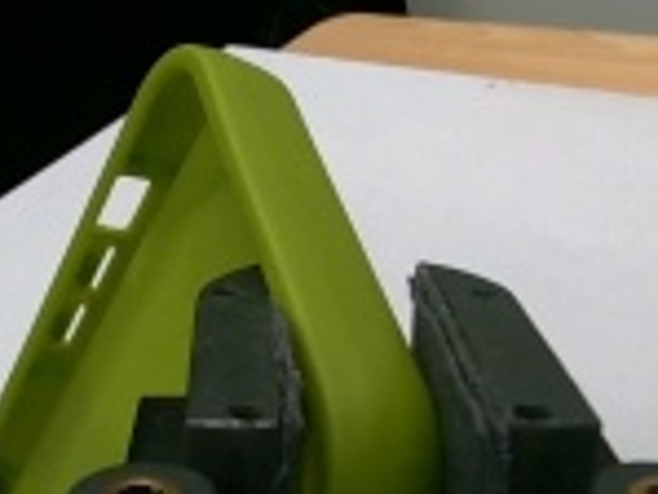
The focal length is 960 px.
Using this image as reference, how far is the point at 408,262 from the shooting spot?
379mm

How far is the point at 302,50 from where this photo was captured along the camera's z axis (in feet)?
2.062

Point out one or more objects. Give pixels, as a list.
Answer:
- phone case (302, 240)

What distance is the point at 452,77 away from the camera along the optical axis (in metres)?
0.505

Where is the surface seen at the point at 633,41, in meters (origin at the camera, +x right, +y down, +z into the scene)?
(0.163, -0.110, 0.532)

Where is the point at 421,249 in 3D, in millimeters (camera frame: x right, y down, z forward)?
(36, 1, 385)

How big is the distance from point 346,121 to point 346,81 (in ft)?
0.153

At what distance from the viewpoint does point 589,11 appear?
64.61 inches

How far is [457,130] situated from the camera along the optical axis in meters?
0.457

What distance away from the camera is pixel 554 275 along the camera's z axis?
351mm

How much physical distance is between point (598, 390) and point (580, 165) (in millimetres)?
133

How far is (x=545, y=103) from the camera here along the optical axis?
1.503ft

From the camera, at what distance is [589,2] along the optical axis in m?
1.634
